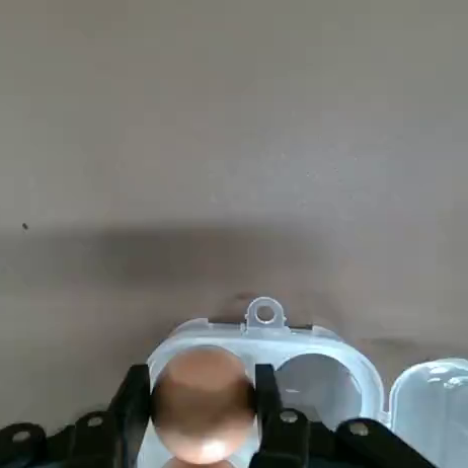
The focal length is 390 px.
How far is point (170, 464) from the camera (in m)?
0.17
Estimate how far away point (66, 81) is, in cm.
19.1
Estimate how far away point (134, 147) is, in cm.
19.2
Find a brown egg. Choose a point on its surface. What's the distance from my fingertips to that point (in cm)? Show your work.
Where the fingertips would meet: at (204, 380), depth ≈ 15.6 cm
Brown egg: at (203, 405), depth ≈ 13.5 cm
Forward = object depth - fingertip depth = 13.5 - 15.6 = -2.1 cm
Right of the fingertips ≈ 0.1 cm
Down from the fingertips ≈ 0.2 cm
Total distance = √(forward² + right² + down²) = √((-2.1)² + 0.1² + 0.2²) = 2.1 cm
